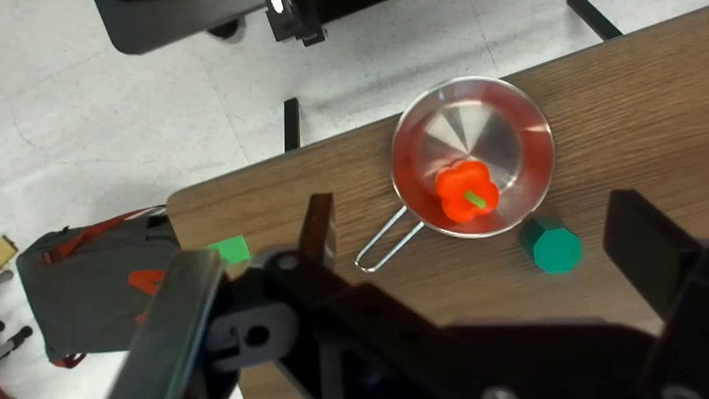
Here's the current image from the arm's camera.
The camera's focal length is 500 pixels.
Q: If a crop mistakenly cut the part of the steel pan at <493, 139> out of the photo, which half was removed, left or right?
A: right
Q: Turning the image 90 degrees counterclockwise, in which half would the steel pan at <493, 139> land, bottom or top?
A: top
